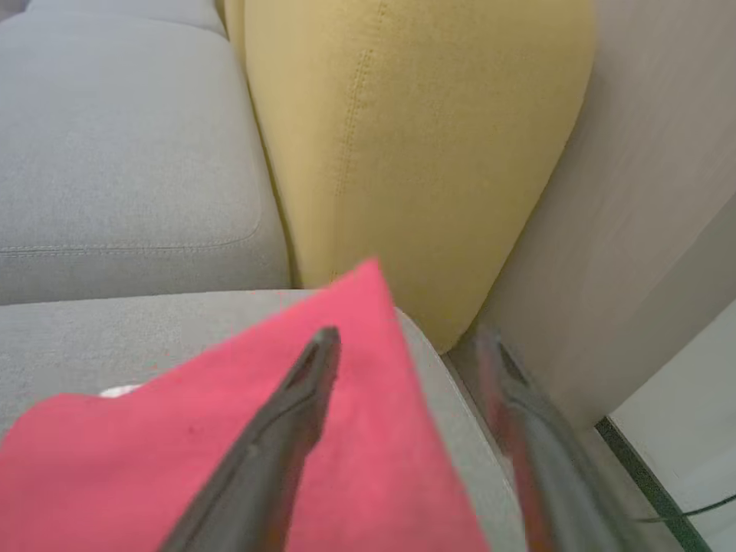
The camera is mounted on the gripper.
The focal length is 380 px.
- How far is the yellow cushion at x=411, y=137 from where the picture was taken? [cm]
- The yellow cushion at x=411, y=137 sits about 38.4 cm away.
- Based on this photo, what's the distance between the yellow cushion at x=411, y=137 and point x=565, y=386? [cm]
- About 41.7 cm.
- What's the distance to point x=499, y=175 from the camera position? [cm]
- Roughly 43.4 cm.
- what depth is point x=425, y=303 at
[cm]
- About 55.7 cm from the camera.
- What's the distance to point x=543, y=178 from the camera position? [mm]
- Roughly 452 mm.
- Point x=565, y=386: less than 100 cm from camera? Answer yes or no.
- Yes
